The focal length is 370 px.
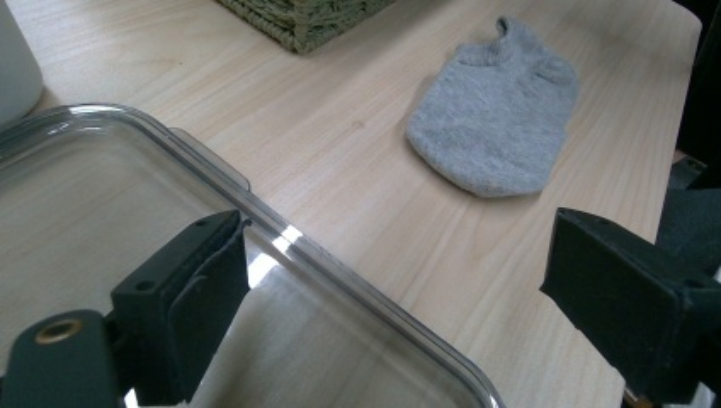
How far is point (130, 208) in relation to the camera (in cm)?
13.0

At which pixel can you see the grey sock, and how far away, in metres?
(495, 128), 0.201 metres

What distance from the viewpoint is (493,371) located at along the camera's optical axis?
130 mm

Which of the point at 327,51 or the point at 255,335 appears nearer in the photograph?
the point at 255,335

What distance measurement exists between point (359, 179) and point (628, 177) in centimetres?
15.7

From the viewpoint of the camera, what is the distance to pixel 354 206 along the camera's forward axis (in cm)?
15.4

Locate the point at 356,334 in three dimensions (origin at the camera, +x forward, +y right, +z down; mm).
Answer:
(125, -1, 45)

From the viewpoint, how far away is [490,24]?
26.1 centimetres

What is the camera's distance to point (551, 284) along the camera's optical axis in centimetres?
9.5

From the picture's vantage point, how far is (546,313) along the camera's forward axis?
0.15 metres

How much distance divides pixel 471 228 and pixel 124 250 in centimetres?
13.4

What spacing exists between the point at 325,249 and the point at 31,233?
0.317 ft

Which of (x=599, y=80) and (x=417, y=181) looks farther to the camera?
(x=599, y=80)

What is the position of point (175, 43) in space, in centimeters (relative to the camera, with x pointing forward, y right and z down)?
(18.1, -9.1, -7.9)

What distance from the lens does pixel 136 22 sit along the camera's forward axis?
18.2 cm

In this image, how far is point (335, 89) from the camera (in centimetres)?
18.9

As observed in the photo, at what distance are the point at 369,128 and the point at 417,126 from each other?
2.4 centimetres

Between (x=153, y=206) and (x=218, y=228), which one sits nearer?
(x=218, y=228)
